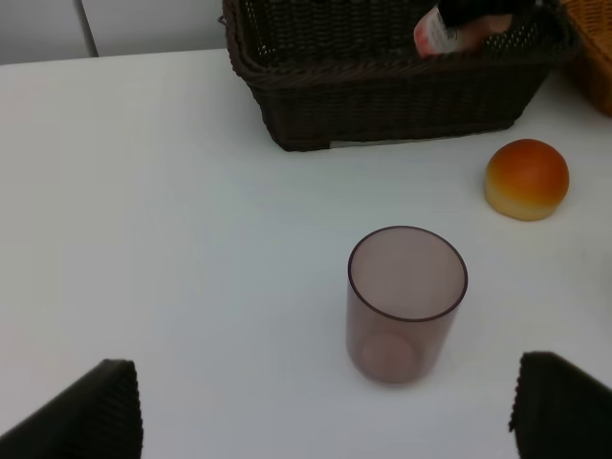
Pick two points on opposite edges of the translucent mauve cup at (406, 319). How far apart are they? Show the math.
True size ≈ 10.4 cm
Endpoints: (404, 384), (409, 226)
Size in pixels = sqrt((409 - 404)^2 + (384 - 226)^2) = 158 px
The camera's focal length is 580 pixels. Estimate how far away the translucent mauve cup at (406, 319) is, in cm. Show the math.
Distance = focal length * true size / size in pixels = 580 * 10.4 / 158 = 38.2 cm
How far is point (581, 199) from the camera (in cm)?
49.9
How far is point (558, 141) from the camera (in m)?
0.547
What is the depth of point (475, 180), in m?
0.515
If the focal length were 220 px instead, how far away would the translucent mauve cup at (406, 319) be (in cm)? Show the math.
Distance = focal length * true size / size in pixels = 220 * 10.4 / 158 = 14.5 cm
